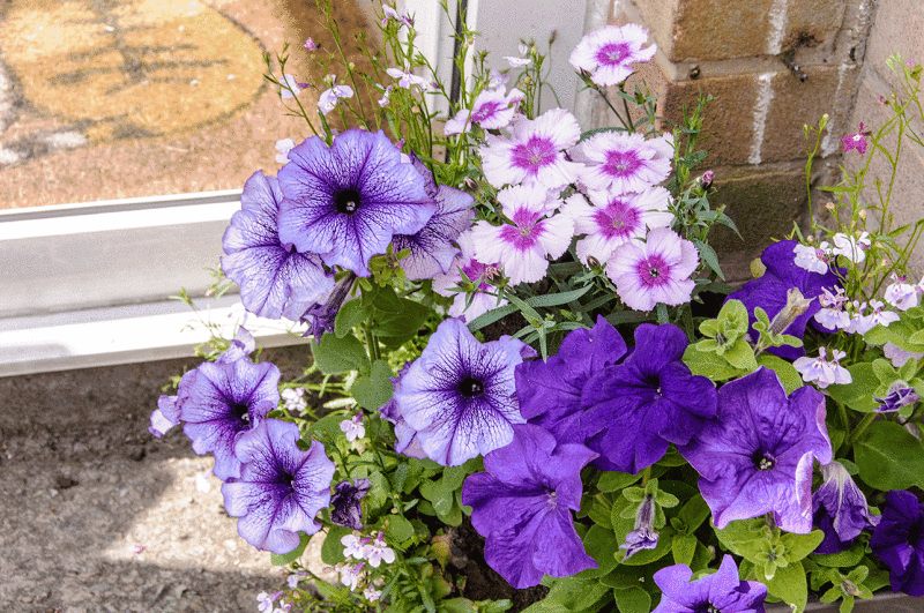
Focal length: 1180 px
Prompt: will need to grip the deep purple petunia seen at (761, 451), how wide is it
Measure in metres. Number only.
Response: 0.065

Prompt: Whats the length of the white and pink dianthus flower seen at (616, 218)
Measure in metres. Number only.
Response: 0.048

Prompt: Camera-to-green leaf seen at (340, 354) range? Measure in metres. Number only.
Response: 0.625

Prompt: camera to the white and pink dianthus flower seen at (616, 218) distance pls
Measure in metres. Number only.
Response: 0.575

